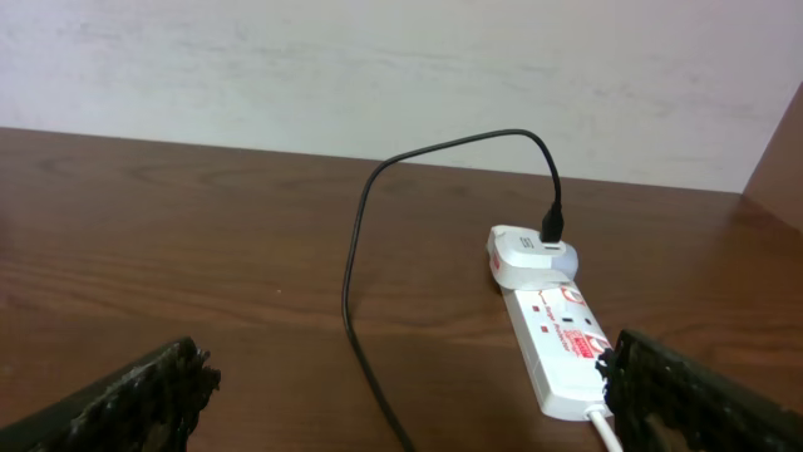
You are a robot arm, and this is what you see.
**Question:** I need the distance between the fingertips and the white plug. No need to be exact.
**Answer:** 25 centimeters.

